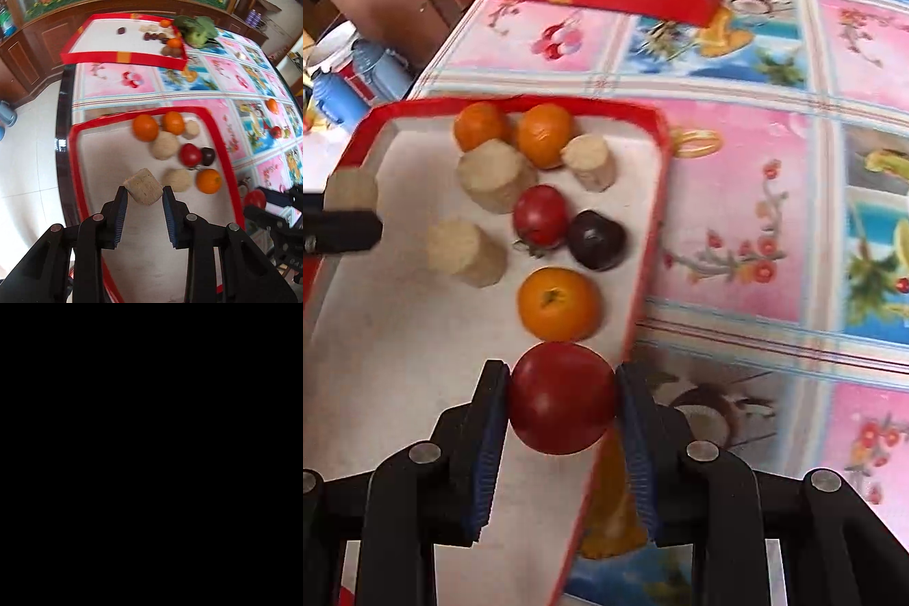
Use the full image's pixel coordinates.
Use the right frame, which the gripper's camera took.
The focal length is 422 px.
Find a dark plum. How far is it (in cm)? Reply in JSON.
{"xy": [597, 240], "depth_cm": 19.2}
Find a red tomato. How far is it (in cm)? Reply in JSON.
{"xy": [562, 398], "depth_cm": 10.7}
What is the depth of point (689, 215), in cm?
21.0
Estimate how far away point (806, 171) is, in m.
0.20
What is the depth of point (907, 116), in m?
0.18
